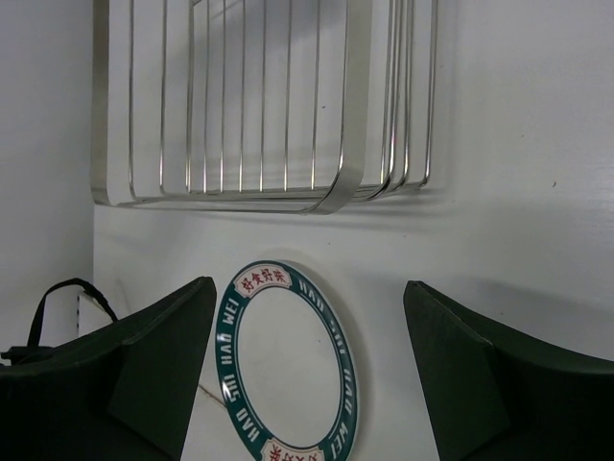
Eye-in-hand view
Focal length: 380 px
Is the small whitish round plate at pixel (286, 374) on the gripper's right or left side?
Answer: left
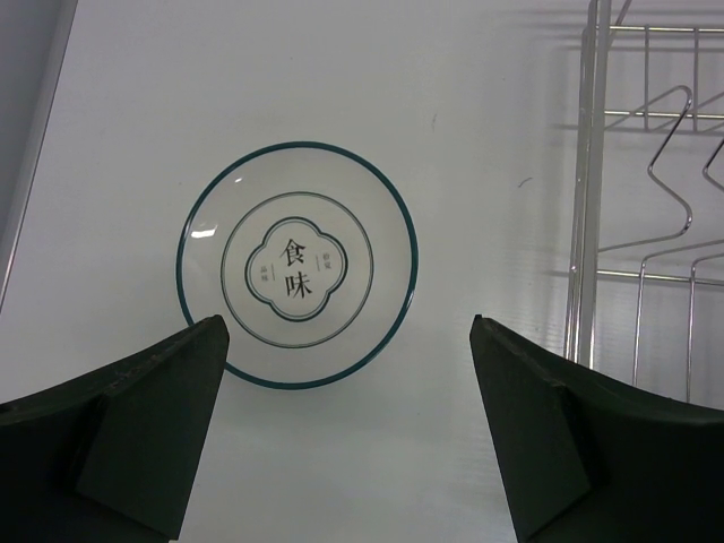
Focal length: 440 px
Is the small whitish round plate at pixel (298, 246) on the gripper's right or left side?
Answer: left
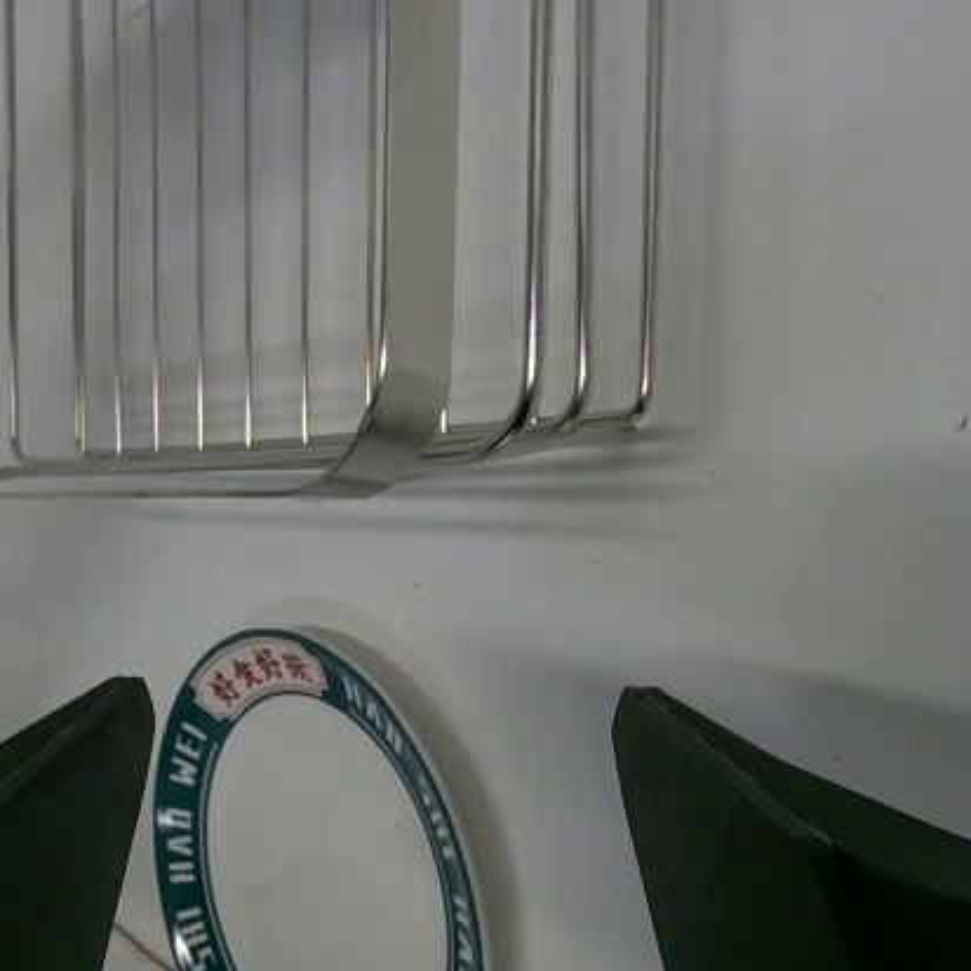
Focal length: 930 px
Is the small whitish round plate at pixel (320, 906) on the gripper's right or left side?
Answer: left
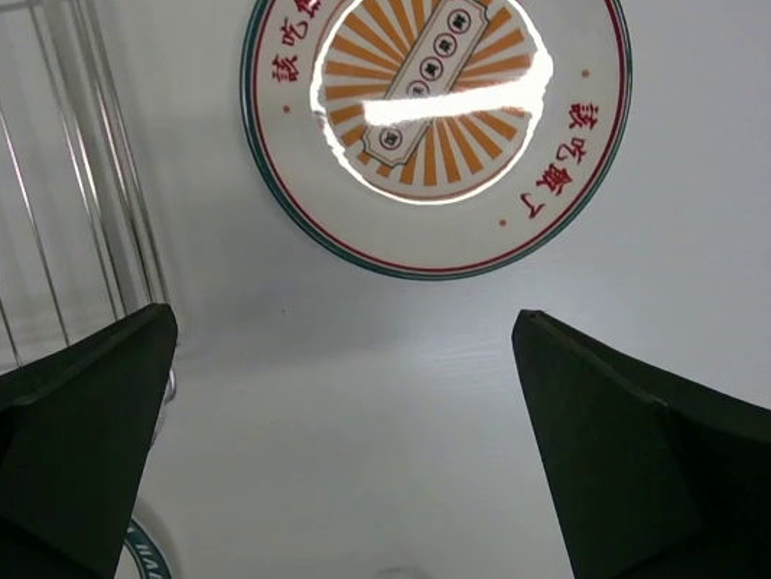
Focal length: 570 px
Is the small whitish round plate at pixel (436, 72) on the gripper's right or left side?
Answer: right
